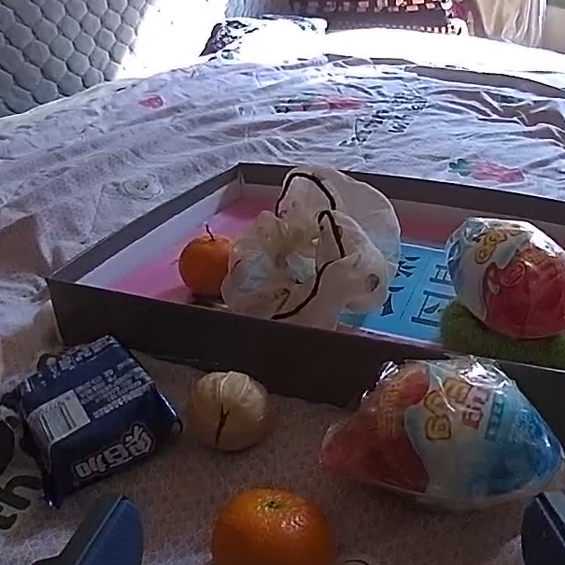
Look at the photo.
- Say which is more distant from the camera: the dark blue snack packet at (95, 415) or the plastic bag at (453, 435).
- The dark blue snack packet is deeper.
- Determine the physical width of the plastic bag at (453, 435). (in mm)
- Maybe 69 millimeters.
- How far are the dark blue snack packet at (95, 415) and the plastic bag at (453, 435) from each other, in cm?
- Just about 13.1 centimeters.
